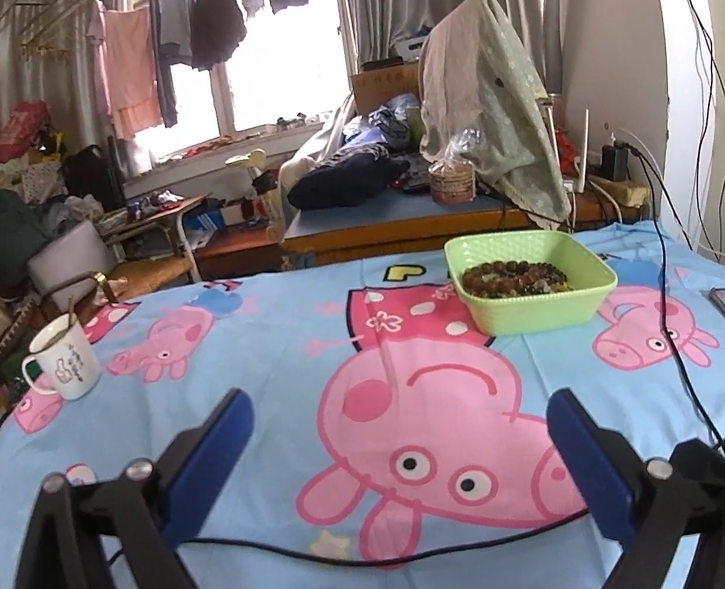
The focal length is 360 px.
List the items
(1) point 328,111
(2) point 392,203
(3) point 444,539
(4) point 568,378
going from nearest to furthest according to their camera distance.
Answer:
(3) point 444,539 < (4) point 568,378 < (2) point 392,203 < (1) point 328,111

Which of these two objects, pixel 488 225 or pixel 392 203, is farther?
pixel 392 203

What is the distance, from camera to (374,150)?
695 millimetres

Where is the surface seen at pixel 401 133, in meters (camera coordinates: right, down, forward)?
(0.118, -0.523, 1.082)

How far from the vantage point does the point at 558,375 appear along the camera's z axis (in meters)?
0.28

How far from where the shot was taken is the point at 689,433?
0.18 m

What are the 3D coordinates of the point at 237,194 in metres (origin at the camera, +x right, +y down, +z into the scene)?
(-0.745, -0.582, 1.968)

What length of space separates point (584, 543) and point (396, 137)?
1.16 m

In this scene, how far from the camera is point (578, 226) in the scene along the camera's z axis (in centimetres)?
54.3

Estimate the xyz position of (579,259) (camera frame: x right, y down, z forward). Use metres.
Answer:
(0.263, -0.044, 0.379)

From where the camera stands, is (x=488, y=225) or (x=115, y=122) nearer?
(x=488, y=225)

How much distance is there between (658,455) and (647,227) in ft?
1.63

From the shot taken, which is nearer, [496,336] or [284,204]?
[496,336]

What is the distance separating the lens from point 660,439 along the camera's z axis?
0.19 meters

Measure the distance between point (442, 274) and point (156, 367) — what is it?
39.4 centimetres

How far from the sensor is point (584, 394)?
250mm

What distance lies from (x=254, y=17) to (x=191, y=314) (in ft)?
4.79

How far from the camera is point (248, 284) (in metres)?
0.54

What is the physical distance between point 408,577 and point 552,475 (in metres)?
0.12

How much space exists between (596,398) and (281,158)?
1.86m

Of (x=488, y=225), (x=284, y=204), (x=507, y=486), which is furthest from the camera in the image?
(x=284, y=204)

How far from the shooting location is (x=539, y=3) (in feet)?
2.01

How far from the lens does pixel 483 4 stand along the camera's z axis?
1.394 feet
